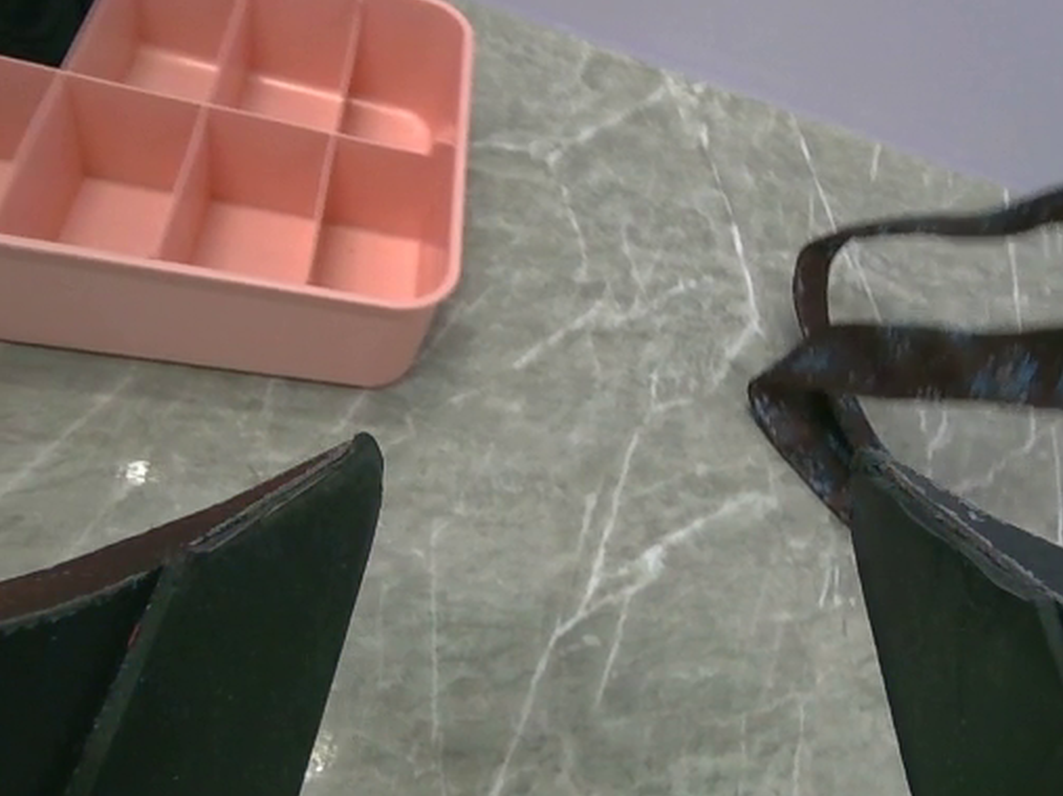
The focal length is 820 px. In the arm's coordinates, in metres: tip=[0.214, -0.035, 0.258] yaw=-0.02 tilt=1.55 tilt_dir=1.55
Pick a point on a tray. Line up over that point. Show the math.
Tray: pixel (231, 183)
Where the gripper would land: (391, 759)
Offset right in the image ≈ -0.142 m
Offset up in the image ≈ 0.263 m
Image right, in the arm's axes = (cos(yaw), sin(yaw)) = (cos(-0.02), sin(-0.02)) = (1.000, -0.020)
Image up, in the arm's axes = (-sin(yaw), cos(yaw)) = (0.020, 1.000)
Move = offset right · image right + offset up · image up = -0.142 · (1.000, -0.020) + 0.263 · (0.020, 1.000) = (-0.137, 0.266) m
Goal = tip + move = (0.214, -0.035) + (-0.137, 0.266) = (0.077, 0.231) m
Distance to move = √((-0.137)² + 0.266²) = 0.299 m
Already lined up (within 0.02 m)? 0.299 ≥ 0.02, so no
